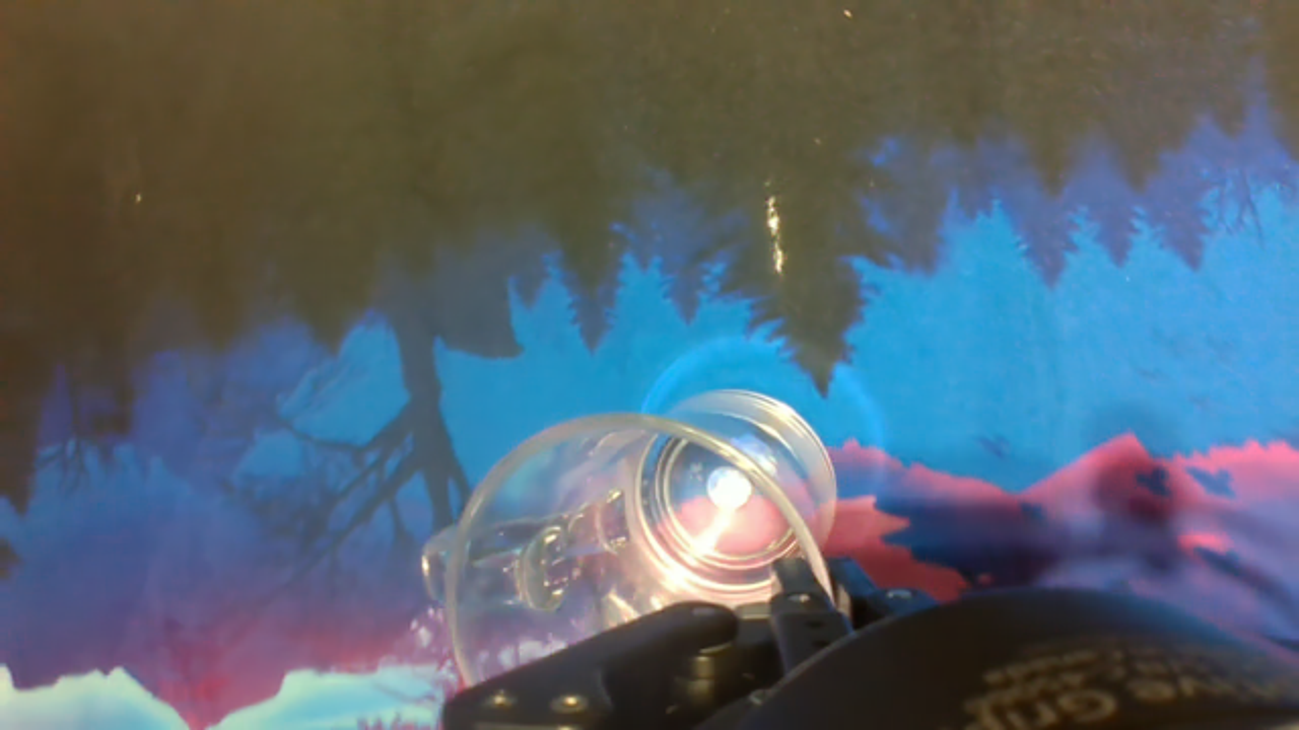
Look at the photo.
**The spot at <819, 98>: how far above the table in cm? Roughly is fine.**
0 cm

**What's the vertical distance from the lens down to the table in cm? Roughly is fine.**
35 cm

